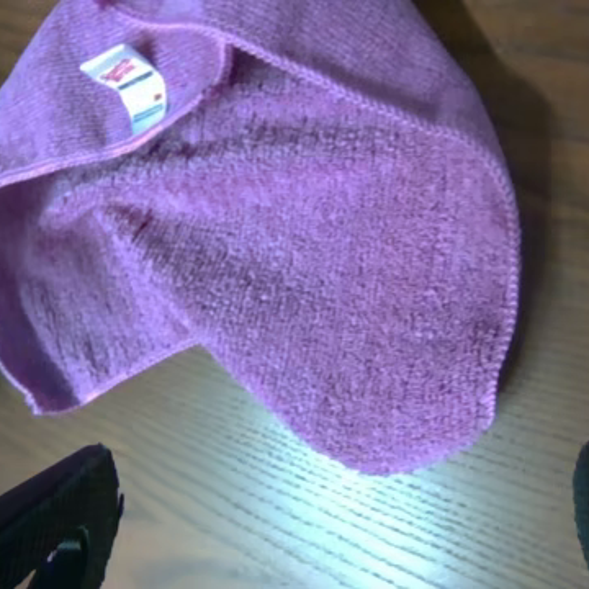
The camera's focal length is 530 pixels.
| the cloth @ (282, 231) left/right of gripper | left |
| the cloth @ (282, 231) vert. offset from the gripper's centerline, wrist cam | up 4 mm |
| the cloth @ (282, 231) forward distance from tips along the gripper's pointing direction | 133 mm |
